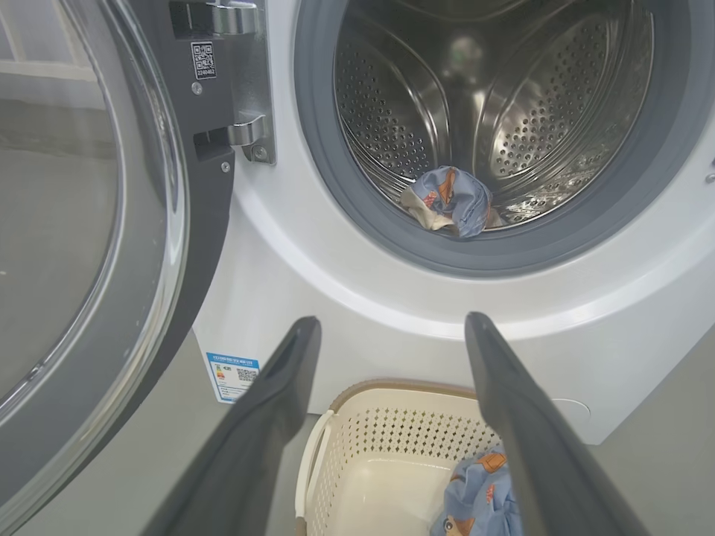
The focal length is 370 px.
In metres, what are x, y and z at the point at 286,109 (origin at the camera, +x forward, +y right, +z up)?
(0.294, -0.055, 0.123)

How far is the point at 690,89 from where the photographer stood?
0.787ft

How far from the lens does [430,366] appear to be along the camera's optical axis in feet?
1.46

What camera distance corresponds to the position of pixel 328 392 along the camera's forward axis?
1.648 ft

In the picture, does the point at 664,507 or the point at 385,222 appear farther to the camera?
the point at 664,507

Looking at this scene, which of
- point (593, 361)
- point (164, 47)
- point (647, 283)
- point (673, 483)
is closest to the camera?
point (164, 47)

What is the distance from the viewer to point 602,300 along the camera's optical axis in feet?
1.18

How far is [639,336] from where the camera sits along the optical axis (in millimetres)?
374

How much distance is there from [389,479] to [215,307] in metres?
0.32

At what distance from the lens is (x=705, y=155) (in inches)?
10.48

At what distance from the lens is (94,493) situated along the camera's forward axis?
47.6cm

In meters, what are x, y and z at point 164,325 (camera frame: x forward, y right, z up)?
(0.265, -0.128, -0.039)

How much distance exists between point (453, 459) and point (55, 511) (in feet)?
1.59

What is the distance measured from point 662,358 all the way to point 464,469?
27.6 centimetres

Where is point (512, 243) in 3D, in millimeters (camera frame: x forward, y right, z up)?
(366, 158, 24)

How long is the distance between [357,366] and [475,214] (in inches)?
9.10

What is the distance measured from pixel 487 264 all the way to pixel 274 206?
215 millimetres

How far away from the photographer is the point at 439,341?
1.364 ft

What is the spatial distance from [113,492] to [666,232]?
67.8cm

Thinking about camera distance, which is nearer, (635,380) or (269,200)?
(269,200)

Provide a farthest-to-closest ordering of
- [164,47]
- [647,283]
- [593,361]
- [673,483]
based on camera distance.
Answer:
[673,483], [593,361], [647,283], [164,47]

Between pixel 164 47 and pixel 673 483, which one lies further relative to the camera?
pixel 673 483

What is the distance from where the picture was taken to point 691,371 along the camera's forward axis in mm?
649
